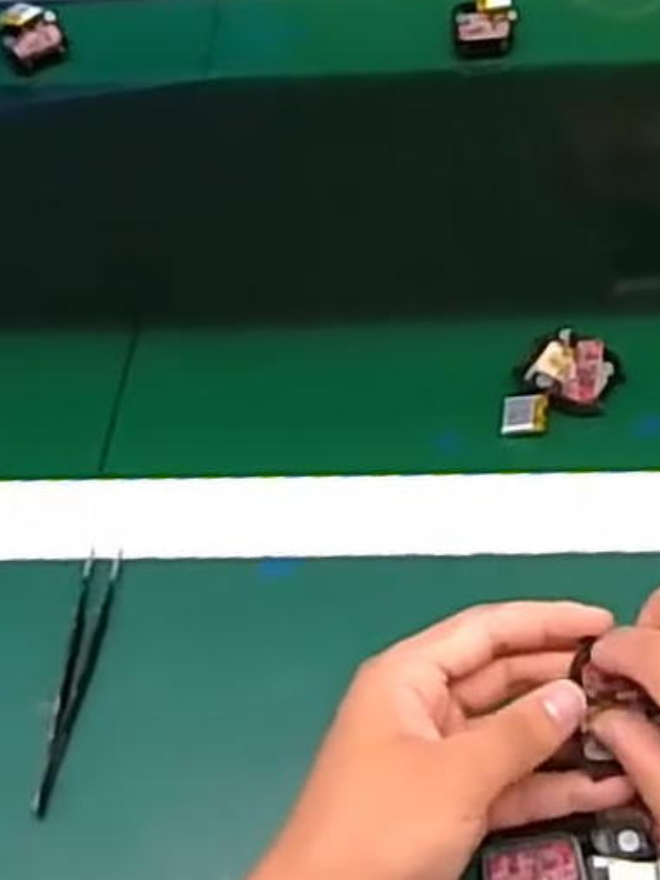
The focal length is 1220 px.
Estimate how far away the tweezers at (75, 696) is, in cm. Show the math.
Edge pixels: (103, 562), (39, 819)
Real span parallel to the image plane ≈ 10.9 cm
Span in the image = √((103 - 39)² + (819 - 562)²) = 265 px
Depth = focal length · real span / span in the image = 1220 · 10.9 / 265 = 50.2 cm
